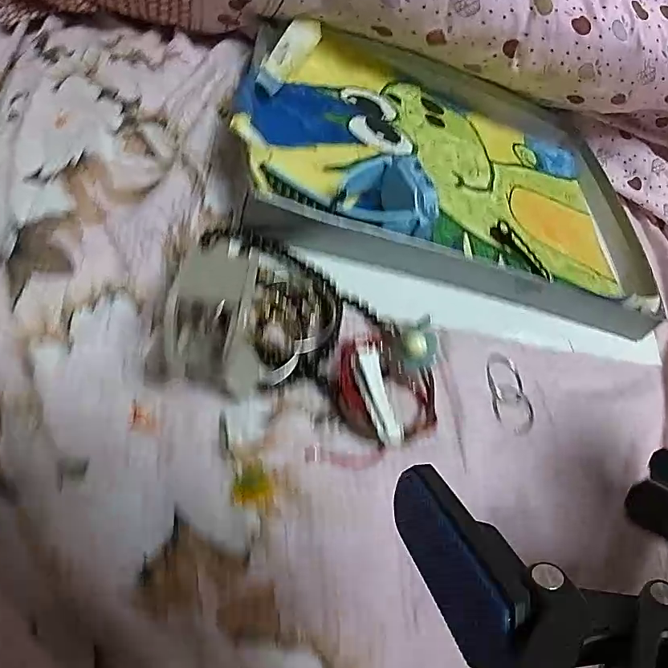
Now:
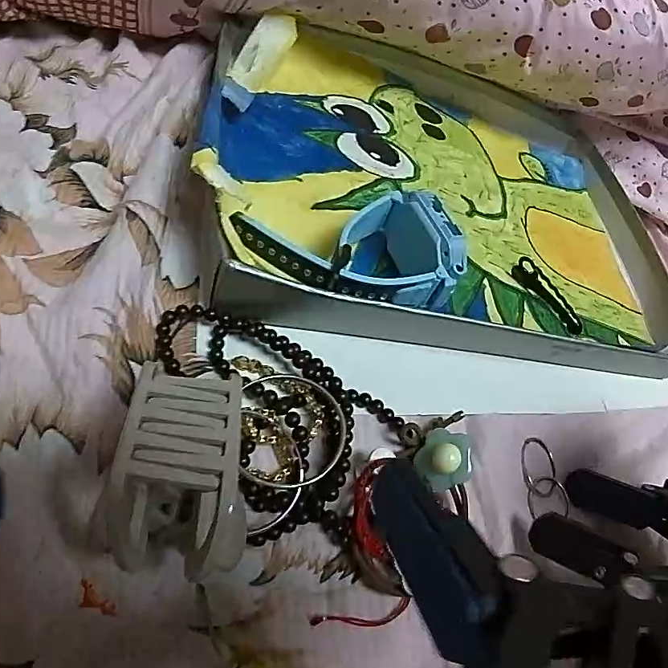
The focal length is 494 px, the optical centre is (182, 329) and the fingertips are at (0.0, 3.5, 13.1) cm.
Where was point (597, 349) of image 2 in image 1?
[558, 289]
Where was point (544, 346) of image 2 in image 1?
[509, 282]
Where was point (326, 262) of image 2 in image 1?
[327, 200]
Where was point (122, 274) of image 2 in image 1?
[176, 201]
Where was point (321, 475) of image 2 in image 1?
[316, 346]
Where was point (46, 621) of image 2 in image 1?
[103, 430]
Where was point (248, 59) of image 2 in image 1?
[280, 55]
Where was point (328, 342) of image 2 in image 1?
[328, 262]
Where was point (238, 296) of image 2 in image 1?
[260, 221]
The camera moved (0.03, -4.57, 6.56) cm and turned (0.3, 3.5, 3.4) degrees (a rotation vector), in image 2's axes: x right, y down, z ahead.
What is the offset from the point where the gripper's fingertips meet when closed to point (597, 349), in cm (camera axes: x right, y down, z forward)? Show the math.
In image 1: (558, 289)
Lens distortion: too large to triangulate
Depth by eye ≈ 19.2 cm
Right of the camera ≈ 21.9 cm
Down from the camera ≈ 1.1 cm
Offset = (right, down, depth) - fingertips = (21.9, 1.1, 19.2) - (0.0, 3.5, 13.1) = (21.9, -2.4, 6.1) cm
Between the fingers? no
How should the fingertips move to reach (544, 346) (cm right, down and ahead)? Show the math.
In image 1: (509, 282)
Lens distortion: too large to triangulate
Depth by eye ≈ 19.4 cm
Right of the camera ≈ 17.7 cm
Down from the camera ≈ 0.8 cm
Offset = (right, down, depth) - fingertips = (17.7, 0.8, 19.4) - (0.0, 3.5, 13.1) = (17.7, -2.7, 6.3) cm
Between the fingers? no
